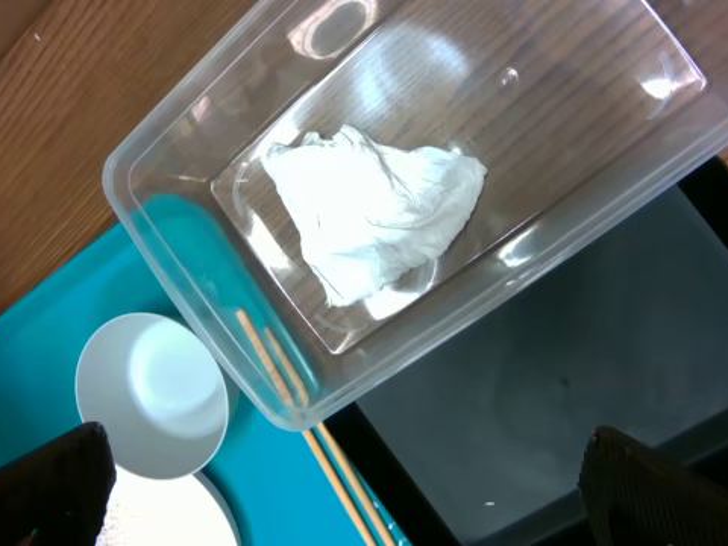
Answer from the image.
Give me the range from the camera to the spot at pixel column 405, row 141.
32.9 cm from the camera.
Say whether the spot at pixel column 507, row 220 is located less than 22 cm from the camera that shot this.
no
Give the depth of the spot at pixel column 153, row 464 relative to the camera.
Around 35.4 cm.
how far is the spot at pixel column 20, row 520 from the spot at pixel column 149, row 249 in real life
~21.8 cm
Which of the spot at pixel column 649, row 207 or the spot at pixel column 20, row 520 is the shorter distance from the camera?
The spot at pixel column 20, row 520 is nearer.
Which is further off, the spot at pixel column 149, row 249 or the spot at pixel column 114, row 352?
That's the spot at pixel column 114, row 352.
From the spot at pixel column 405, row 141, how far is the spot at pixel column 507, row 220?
They're about 8.5 cm apart.
